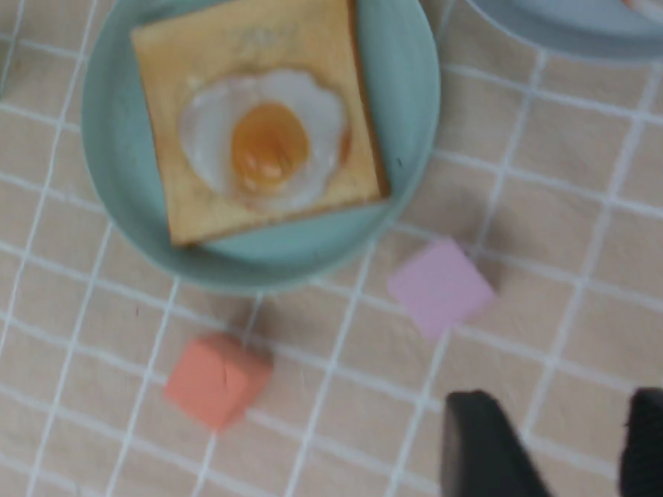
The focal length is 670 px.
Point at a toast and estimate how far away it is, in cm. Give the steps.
Position in the image: (245, 36)
Edges: (152, 134), (364, 92)
Span in pixels = sqrt((364 - 152)^2 + (134 - 92)^2) = 216 px
True span: about 11.1 cm
Depth = focal length * true span / span in pixels = 670 * 11.1 / 216 = 34.4 cm
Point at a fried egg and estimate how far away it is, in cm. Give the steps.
Position in the image: (262, 125)
Edges: (186, 154), (348, 131)
Span in pixels = sqrt((348 - 186)^2 + (154 - 131)^2) = 164 px
True span: about 8.3 cm
Depth = focal length * true span / span in pixels = 670 * 8.3 / 164 = 33.9 cm
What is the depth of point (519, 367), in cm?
31.5
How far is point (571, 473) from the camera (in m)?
0.309
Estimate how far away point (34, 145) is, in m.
0.394
